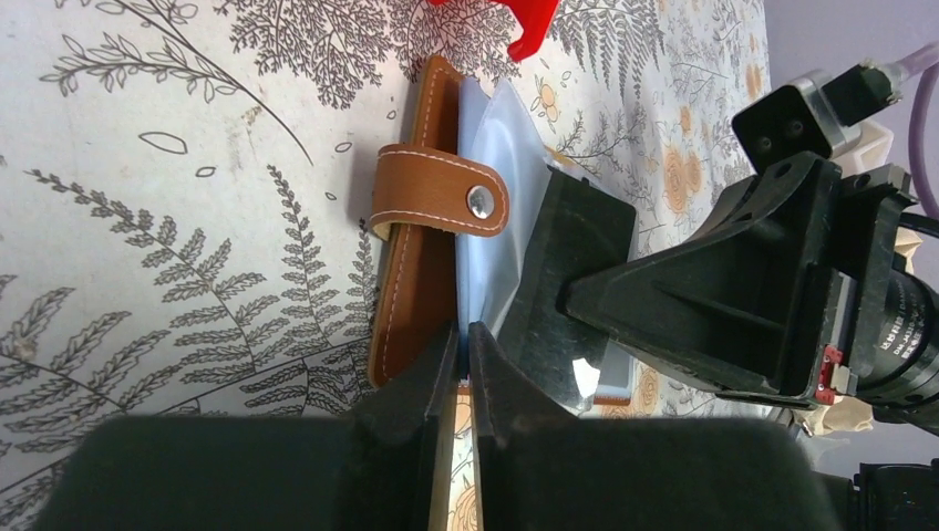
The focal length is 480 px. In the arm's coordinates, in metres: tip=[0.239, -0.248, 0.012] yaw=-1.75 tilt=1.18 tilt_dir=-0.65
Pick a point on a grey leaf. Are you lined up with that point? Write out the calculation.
Grey leaf: pixel (70, 358)
Where the gripper would land if lowered straight down: (445, 329)
Error right in the image ~ -0.095 m
Error up in the image ~ -0.004 m
Image right, in the arm's axes = (cos(yaw), sin(yaw)) = (cos(-1.75), sin(-1.75)) = (-0.178, -0.984)
Image up, in the arm's axes = (-sin(yaw), cos(yaw)) = (0.984, -0.178)
Move = error right * image right + error up * image up = -0.095 * (-0.178, -0.984) + (-0.004) * (0.984, -0.178) = (0.013, 0.094) m
Goal = tip + move = (0.239, -0.248) + (0.013, 0.094) = (0.252, -0.154) m
Length of the move = sqrt(0.013**2 + 0.094**2) = 0.095 m
Lined up (within 0.02 m)? 0.095 >= 0.02, so no
